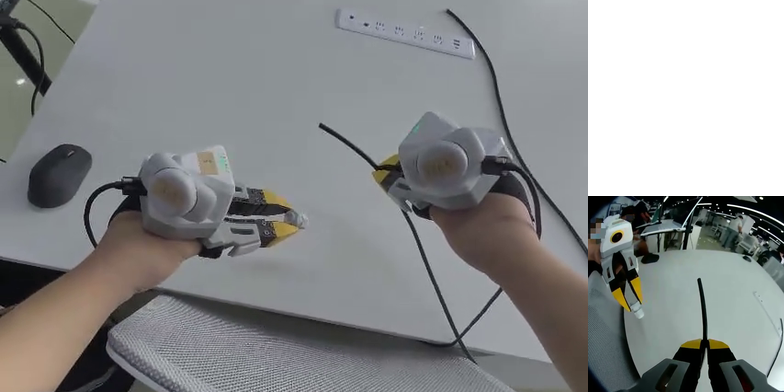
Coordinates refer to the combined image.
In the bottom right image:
the gland @ column 638, row 312 camera depth (cm): 14
the point at column 760, row 267 depth (from camera) (cm): 64
more distant: the point at column 732, row 246 or the point at column 662, row 281: point at column 732, row 246
the point at column 759, row 235 camera distance (cm): 176
farther one between the point at column 724, row 295 and the point at column 734, row 265: point at column 734, row 265
lens-to-point at column 738, row 233 distance (cm): 214
